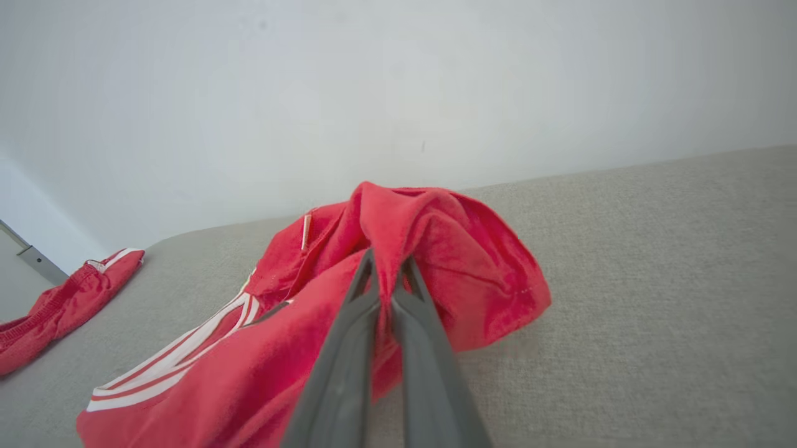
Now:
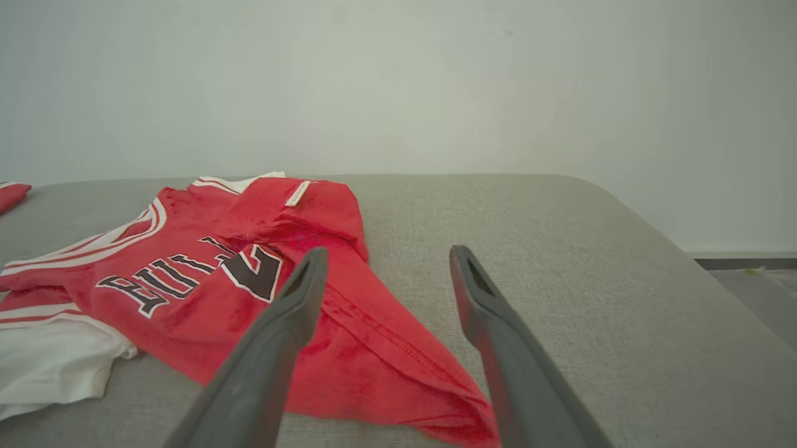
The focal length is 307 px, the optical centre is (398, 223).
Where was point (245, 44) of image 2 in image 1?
[322, 42]
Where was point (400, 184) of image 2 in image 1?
[584, 208]
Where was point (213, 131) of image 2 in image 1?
[305, 155]
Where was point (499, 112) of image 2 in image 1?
[708, 51]
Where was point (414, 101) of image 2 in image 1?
[560, 62]
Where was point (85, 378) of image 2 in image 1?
out of view
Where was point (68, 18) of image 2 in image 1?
[145, 63]
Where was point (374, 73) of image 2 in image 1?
[496, 34]
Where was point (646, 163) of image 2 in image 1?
out of view
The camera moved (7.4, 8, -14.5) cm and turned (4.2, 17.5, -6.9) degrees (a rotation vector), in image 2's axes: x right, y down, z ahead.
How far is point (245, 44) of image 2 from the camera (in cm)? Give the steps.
In image 1: (322, 42)
Lens distortion: small
Corrected for the turn = (322, 42) rotated by (-4.2, -17.5, 6.9) degrees = (241, 38)
Shift in y = 38 - 44 = -6 px, too small to triangulate
Estimated depth ≈ 56.5 cm
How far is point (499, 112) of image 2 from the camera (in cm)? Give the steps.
In image 1: (708, 51)
Lens distortion: too large to triangulate
Estimated depth ≈ 61.6 cm
